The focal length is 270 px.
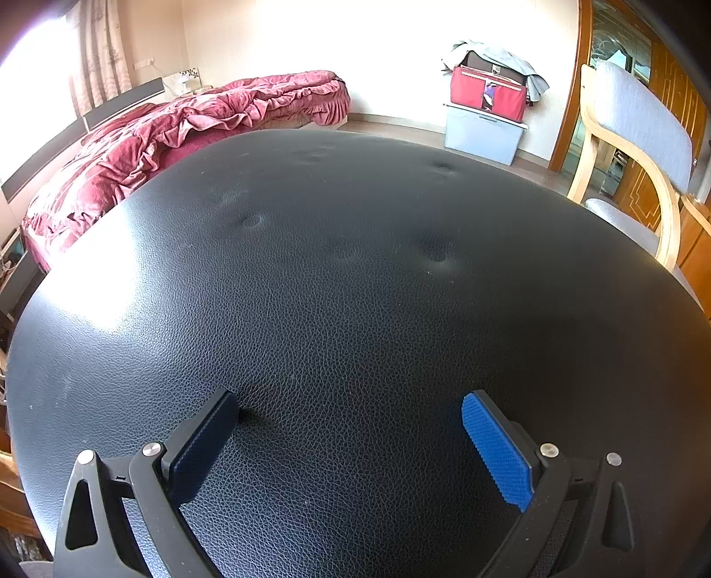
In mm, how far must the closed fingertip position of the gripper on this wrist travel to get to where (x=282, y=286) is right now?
62

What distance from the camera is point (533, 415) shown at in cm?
9.9

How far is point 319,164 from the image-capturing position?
235 millimetres

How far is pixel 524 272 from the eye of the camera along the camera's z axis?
0.498 ft

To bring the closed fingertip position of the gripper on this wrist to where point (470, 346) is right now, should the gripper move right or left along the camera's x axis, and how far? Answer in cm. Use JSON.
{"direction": "right", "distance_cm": 5.8}

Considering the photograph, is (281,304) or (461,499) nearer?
(461,499)

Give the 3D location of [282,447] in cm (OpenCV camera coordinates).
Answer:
(-2.7, 5.4, 9.7)

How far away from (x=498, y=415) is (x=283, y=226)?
0.546ft

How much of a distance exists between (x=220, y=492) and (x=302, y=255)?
13.2 centimetres

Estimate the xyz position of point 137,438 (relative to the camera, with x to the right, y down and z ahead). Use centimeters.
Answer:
(-10.3, 6.2, 9.1)

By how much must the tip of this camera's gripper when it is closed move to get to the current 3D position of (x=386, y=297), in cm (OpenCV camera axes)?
(1.9, -4.1, 0.9)

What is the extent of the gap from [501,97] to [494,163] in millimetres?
508

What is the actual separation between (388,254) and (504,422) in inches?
4.42

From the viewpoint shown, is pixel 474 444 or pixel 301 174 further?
pixel 301 174

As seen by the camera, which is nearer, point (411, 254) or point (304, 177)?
point (411, 254)

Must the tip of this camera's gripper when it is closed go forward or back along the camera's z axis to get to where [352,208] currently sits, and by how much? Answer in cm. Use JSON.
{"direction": "forward", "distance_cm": 5.7}

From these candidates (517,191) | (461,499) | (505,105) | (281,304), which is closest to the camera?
(461,499)

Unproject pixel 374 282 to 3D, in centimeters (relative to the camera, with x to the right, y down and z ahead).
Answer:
(1.3, -1.5, 14.6)

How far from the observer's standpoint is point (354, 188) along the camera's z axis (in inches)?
8.09

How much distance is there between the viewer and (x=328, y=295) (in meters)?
0.141

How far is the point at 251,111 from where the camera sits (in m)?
0.737

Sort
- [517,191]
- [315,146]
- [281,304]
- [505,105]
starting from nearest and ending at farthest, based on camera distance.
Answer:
[281,304], [517,191], [315,146], [505,105]

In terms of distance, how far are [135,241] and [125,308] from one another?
0.084 metres

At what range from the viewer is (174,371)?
4.50 inches

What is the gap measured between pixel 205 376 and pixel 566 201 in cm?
36.0

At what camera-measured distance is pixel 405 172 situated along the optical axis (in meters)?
0.223

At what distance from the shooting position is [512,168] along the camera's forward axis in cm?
150.6
